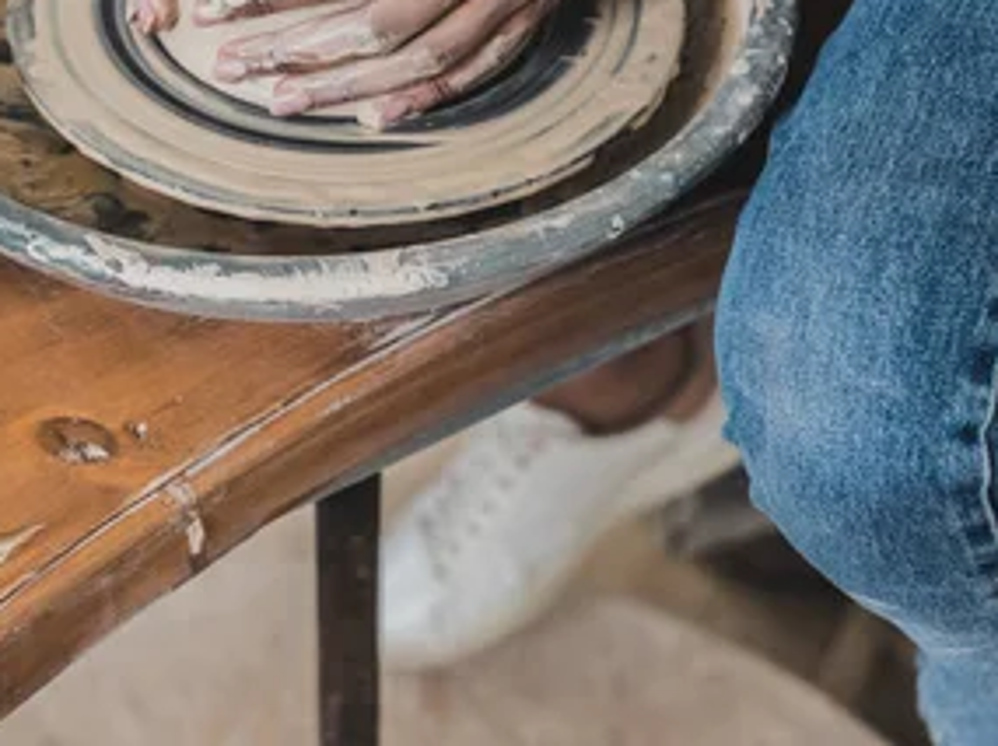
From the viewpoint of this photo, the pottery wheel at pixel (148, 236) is 121.9 cm away.
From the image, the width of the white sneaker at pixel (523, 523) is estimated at 9.2 cm.
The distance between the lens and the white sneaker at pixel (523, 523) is 170.7 cm.
